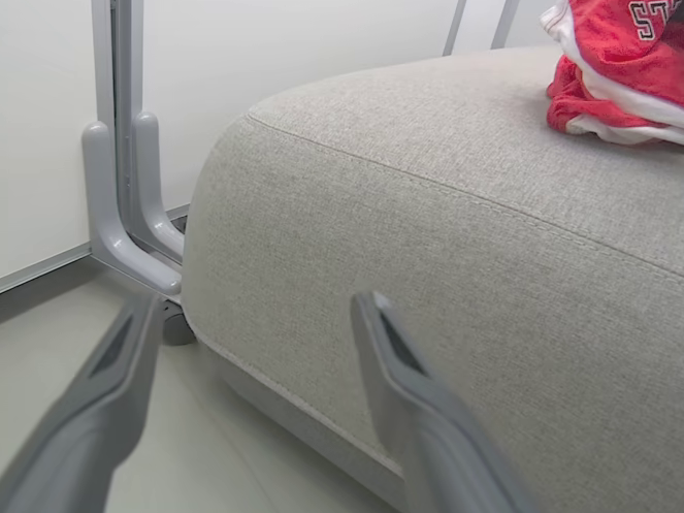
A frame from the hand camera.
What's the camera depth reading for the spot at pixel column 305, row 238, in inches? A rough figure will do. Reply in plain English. 15 inches, roughly.
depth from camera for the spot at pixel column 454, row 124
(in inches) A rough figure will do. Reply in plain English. Its depth is about 15 inches.
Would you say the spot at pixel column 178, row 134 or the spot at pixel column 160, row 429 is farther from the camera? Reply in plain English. The spot at pixel column 178, row 134, I'd say.
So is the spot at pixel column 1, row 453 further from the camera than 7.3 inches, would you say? Yes.
